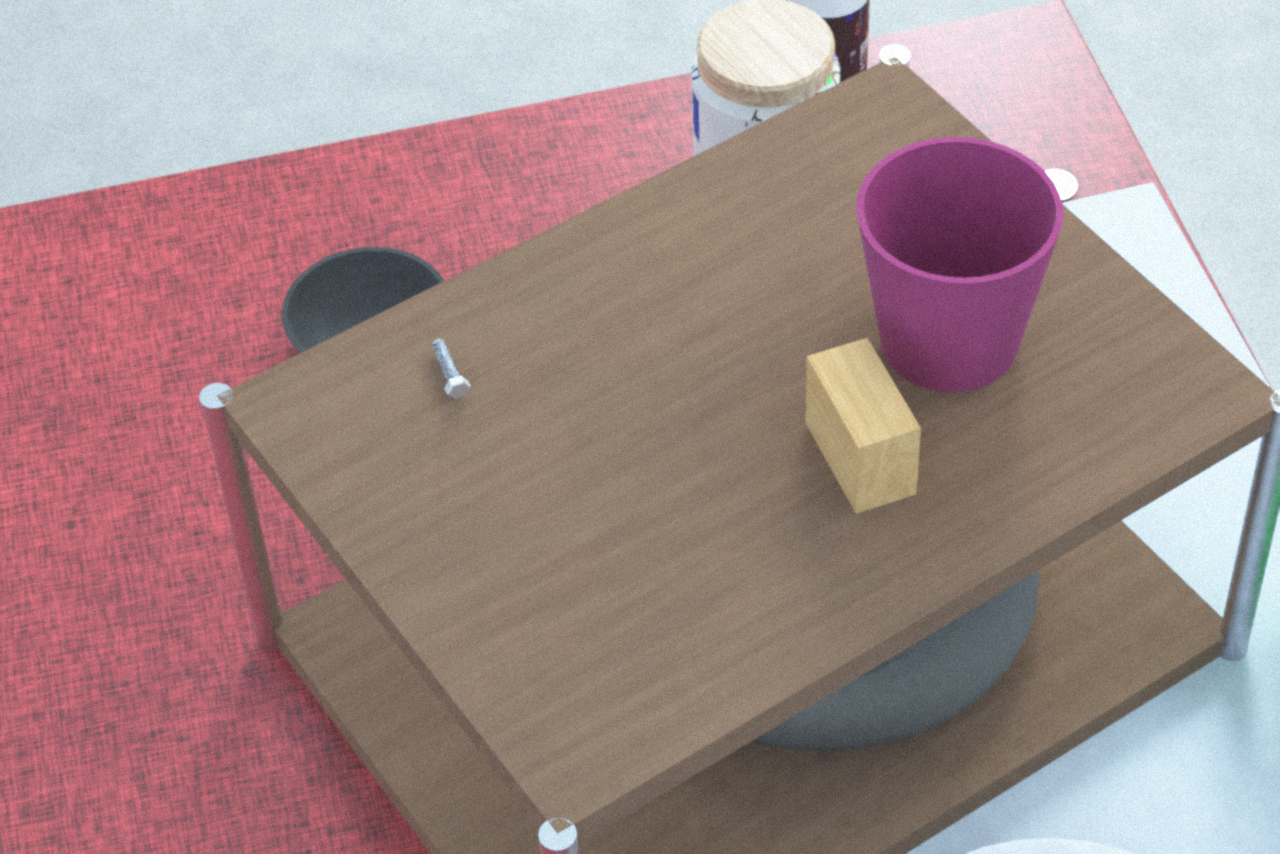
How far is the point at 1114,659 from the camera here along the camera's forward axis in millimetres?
1287

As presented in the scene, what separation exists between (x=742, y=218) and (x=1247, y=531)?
0.27 meters

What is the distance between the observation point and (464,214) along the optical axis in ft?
4.97

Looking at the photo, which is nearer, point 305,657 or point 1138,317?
point 1138,317

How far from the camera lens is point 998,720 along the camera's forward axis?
1267mm

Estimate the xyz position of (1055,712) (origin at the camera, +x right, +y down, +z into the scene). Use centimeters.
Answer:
(19.2, 13.2, 126.9)

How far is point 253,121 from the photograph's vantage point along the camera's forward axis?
8.721ft

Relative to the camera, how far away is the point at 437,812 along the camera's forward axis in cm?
124.5

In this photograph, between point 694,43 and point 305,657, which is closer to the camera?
point 305,657

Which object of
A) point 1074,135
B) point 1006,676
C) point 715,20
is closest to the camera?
point 1006,676

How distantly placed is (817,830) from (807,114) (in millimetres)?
335

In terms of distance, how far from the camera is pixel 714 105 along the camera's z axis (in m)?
1.41

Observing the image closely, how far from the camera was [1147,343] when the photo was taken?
119.5 cm

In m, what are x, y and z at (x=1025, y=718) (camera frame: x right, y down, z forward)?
(0.178, 0.135, 1.267)

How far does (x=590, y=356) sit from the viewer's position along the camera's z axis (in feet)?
3.94

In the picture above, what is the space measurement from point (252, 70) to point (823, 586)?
1.71 m

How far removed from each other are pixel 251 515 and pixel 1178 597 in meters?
0.44
